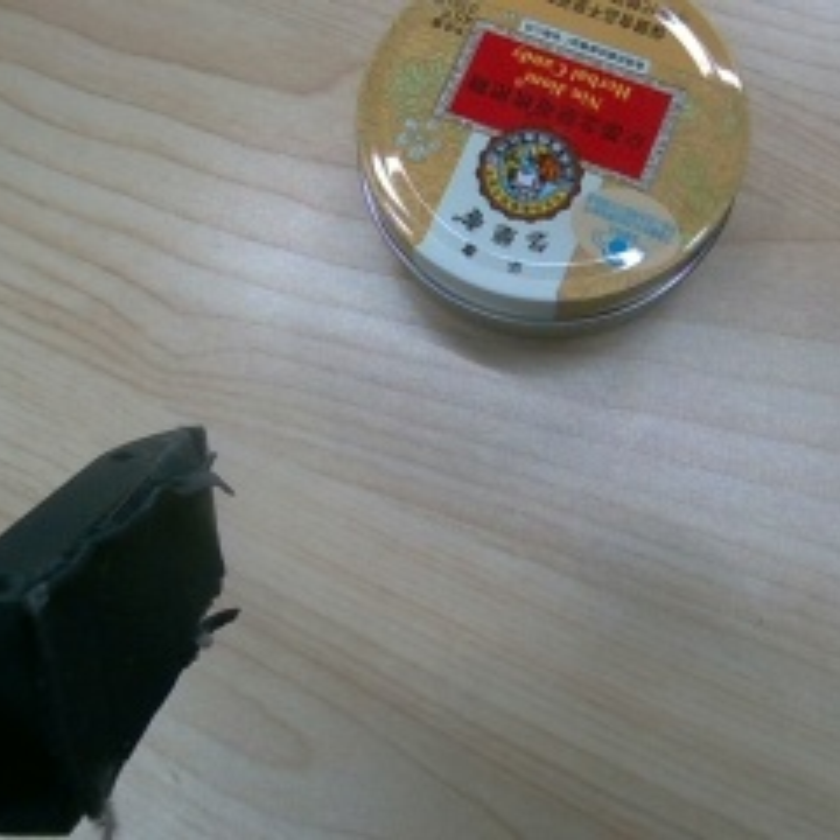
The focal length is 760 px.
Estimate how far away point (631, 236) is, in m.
0.128
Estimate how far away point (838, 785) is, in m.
0.131
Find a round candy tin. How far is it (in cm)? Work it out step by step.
Position in the image: (551, 155)
Edge pixels: (365, 166), (743, 166)
Size in pixels = 743 - 365 = 378 px
True size ≈ 6.5 cm
Distance = focal length × true size / size in pixels = 760 × 6.5 / 378 = 13.1 cm
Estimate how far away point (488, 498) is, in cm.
14.3
